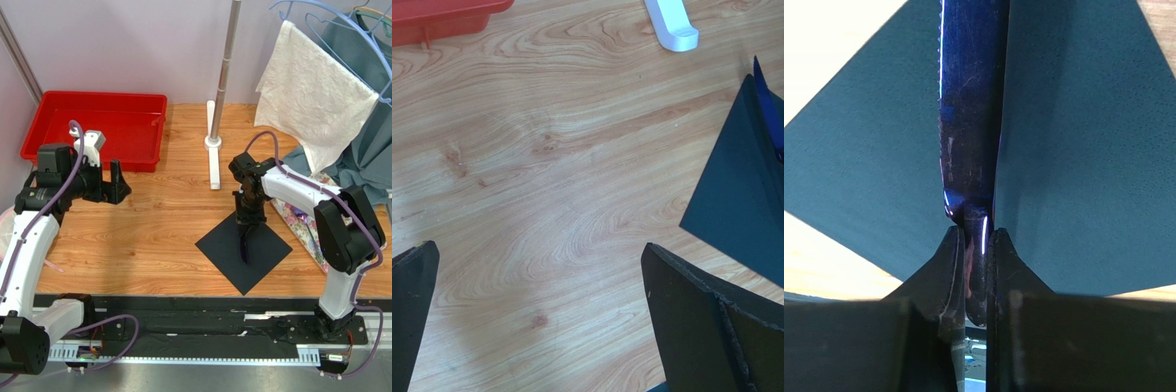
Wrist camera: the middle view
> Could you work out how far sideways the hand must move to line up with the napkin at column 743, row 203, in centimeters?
Should be 22.8 centimetres to the right.
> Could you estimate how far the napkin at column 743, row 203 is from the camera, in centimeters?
About 41.3 centimetres.
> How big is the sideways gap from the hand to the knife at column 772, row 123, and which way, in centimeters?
Something like 26.3 centimetres to the right.
